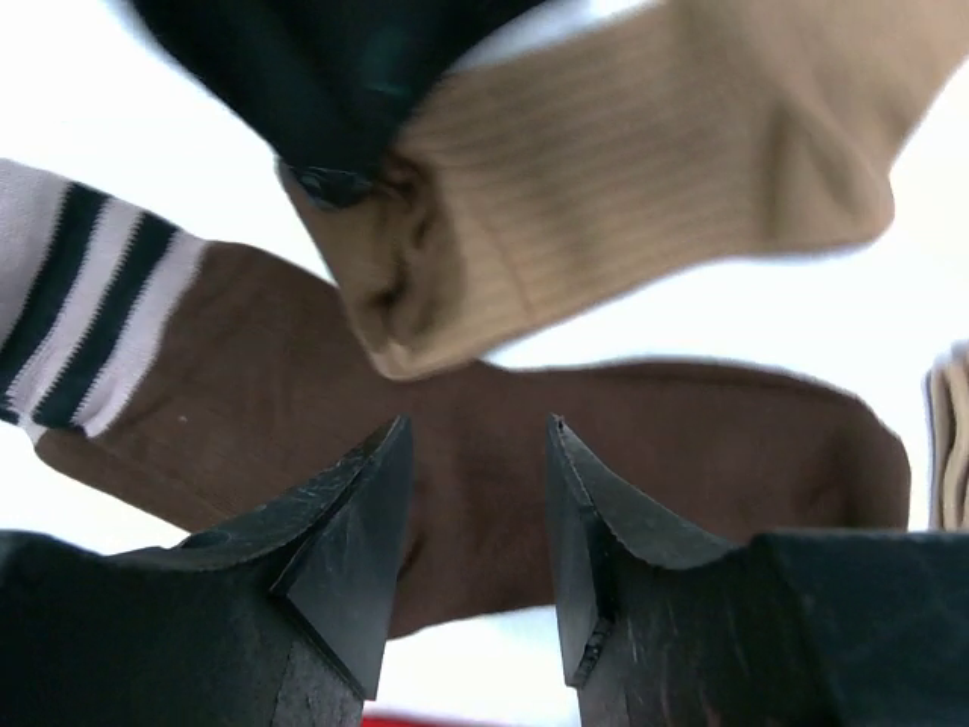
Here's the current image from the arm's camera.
Operator: If the tan sock near 691,132 stays put, which way does the brown sock near 261,386 go to reach it, right or left?
Robot: right
Operator: Ignoring horizontal offset, is the brown sock near 261,386 down or up from the tan sock near 691,132 in the frame?
Robot: down
Operator: Would the gripper fingertips overshoot the brown sock near 261,386 given a forward move of 1.1 cm? (Y/N)
Robot: N
Operator: Picture the gripper moving 5 cm forward the way it points: would its fingertips end up short of the tan sock near 691,132? (Y/N)
Robot: Y
